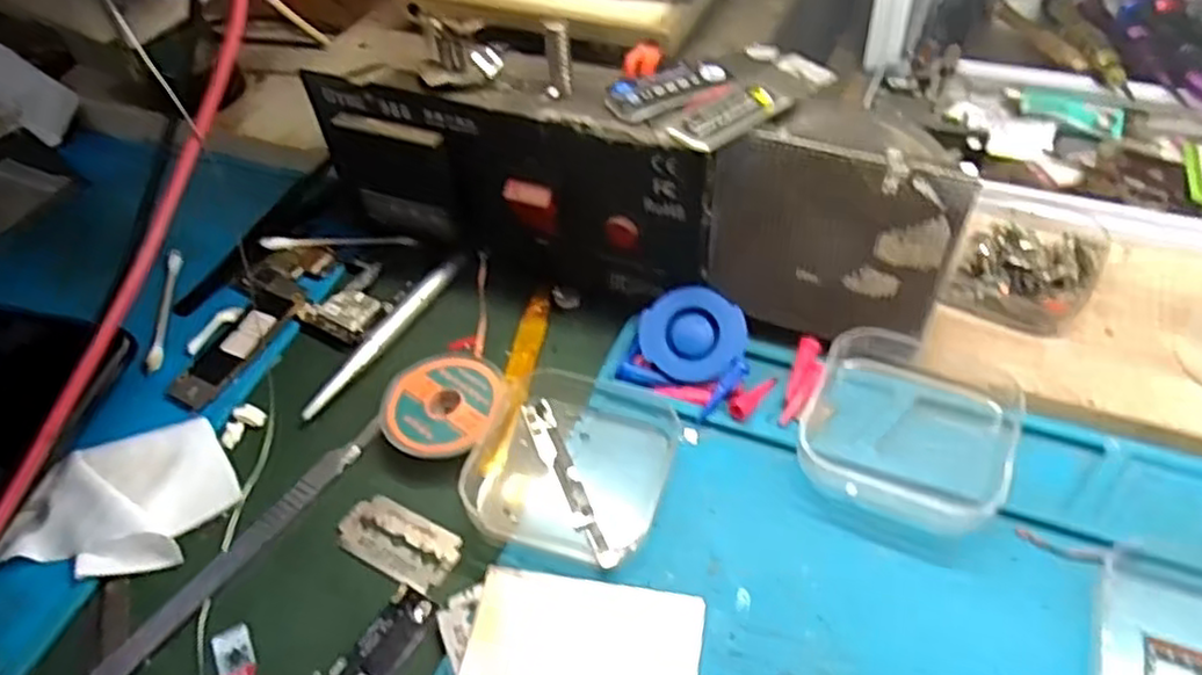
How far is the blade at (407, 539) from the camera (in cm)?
26.6
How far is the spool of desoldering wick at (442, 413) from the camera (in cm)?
29.4
